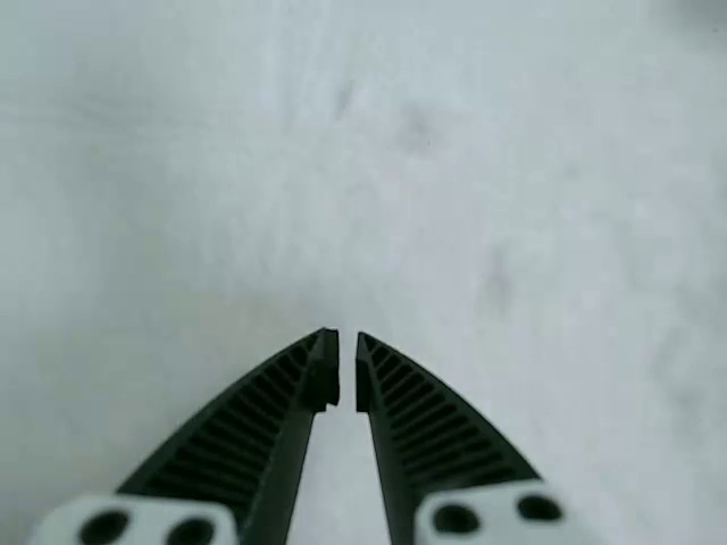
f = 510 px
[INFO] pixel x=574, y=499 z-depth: 14.0 cm
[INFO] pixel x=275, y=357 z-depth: 11.8 cm
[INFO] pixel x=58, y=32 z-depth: 19.0 cm
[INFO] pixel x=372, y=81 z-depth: 17.2 cm
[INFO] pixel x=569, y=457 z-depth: 14.3 cm
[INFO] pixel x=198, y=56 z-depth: 18.1 cm
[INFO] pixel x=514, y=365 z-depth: 14.9 cm
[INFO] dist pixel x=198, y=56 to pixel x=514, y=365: 14.8 cm
